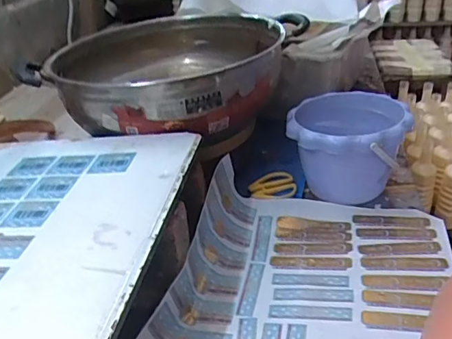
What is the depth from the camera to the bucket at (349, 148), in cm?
66.2
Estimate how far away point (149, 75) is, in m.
0.640
